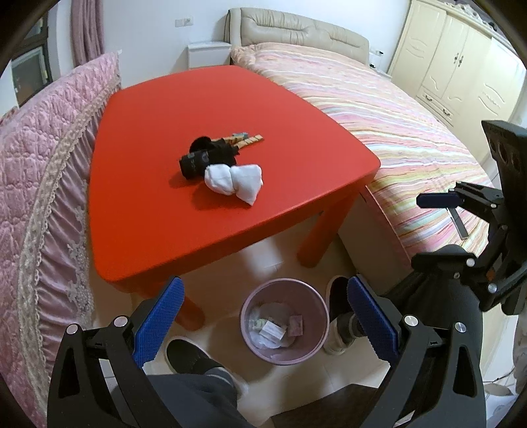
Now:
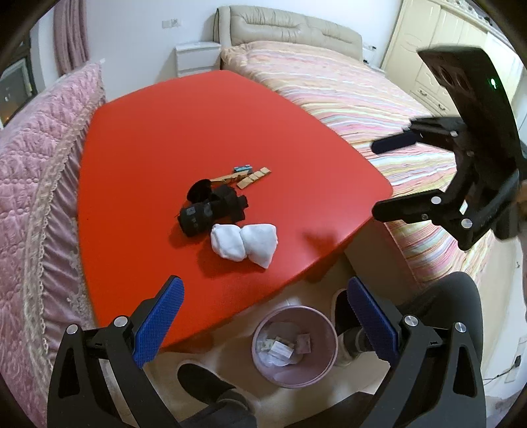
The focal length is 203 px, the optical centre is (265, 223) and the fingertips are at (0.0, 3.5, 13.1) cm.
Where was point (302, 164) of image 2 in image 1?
[294, 136]
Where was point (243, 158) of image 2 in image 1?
[242, 128]
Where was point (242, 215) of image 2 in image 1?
[233, 161]
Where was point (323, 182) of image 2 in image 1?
[312, 150]
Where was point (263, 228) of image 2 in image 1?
[250, 166]
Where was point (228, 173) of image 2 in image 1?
[226, 136]
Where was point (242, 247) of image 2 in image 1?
[230, 180]
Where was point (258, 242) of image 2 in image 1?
[244, 176]
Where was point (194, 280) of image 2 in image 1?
[186, 212]
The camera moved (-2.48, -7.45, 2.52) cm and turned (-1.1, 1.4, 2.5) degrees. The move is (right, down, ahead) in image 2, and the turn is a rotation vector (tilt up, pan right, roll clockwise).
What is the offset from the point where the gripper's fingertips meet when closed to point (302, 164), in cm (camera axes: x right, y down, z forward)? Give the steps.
Match in image 1: (294, 136)
Lens distortion: too large to triangulate
Depth by eye ≈ 32.8 cm
Right of the camera ≈ 6.2 cm
Down from the camera ≈ -9.8 cm
Offset = (right, down, depth) - fingertips = (6.2, -9.8, 32.8) - (0.0, 3.5, 13.1) = (6.2, -13.3, 19.7) cm
Between the fingers? no
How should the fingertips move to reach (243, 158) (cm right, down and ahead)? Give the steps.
Match in image 1: (242, 128)
Lens distortion: too large to triangulate
Depth by eye ≈ 31.8 cm
Right of the camera ≈ -3.6 cm
Down from the camera ≈ -10.6 cm
Offset = (right, down, depth) - fingertips = (-3.6, -10.6, 31.8) - (0.0, 3.5, 13.1) = (-3.6, -14.1, 18.7) cm
Between the fingers? no
